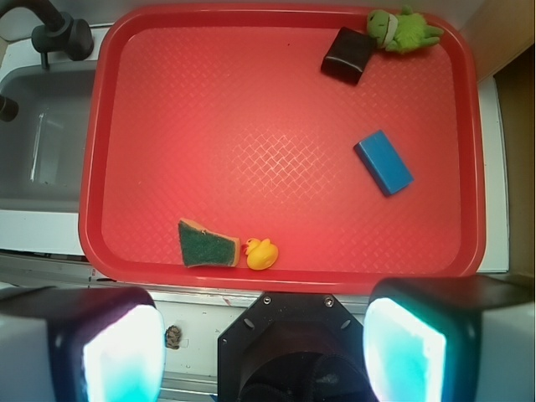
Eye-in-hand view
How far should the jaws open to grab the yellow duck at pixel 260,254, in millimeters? 32 millimeters, roughly.
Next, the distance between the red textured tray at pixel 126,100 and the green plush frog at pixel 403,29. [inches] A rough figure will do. Around 12 inches, point to point.
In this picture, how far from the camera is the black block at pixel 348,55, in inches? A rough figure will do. About 11 inches from the camera.
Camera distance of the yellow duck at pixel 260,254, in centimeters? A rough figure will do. Roughly 26 centimeters from the viewpoint.
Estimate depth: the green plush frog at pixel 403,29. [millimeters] About 268 millimeters from the camera.
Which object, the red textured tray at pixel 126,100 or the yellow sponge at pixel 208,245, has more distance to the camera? It's the red textured tray.
